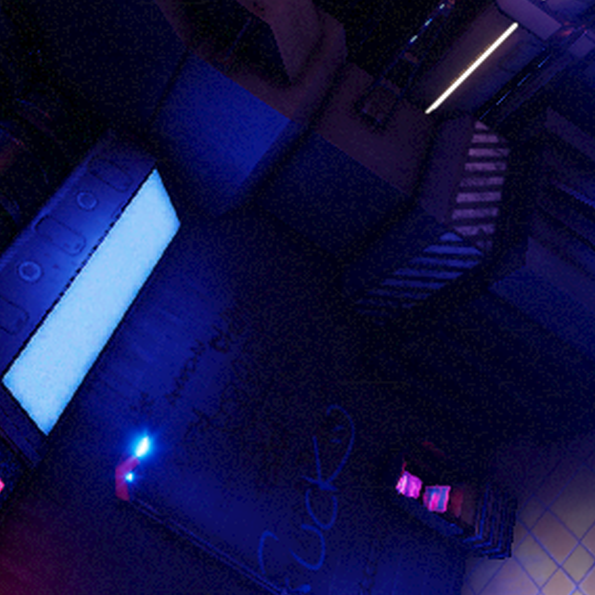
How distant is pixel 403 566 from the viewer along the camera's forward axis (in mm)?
11215

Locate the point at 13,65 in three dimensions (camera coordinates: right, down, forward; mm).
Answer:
(-4377, -3566, 9555)

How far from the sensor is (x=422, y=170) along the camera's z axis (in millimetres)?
11139

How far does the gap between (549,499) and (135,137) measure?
8.63 m

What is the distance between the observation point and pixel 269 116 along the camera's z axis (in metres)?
9.71

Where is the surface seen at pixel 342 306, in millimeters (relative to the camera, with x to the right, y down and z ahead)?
(750, 136, 13013)

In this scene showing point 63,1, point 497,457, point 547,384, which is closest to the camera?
point 63,1

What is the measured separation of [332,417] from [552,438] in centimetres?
349

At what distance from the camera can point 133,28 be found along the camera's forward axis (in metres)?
9.23

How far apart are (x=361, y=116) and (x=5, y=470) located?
7.49m

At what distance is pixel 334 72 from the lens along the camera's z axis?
433 inches

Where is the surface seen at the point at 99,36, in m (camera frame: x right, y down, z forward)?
(-2.99, -3.93, 9.49)

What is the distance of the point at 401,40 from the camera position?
13.2 m

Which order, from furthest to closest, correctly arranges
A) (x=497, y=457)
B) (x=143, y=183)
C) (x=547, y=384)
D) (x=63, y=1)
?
(x=497, y=457) → (x=547, y=384) → (x=143, y=183) → (x=63, y=1)

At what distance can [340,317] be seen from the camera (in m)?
12.9

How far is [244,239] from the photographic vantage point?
41.0 feet

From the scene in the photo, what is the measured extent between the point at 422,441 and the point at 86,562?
18.1ft

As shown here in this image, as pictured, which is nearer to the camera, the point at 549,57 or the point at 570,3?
the point at 570,3

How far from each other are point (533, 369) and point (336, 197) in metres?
4.11

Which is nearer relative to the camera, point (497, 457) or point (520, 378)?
point (520, 378)

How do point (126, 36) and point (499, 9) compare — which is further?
point (499, 9)

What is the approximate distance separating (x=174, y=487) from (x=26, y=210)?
187 inches

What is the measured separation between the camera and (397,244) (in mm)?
11049
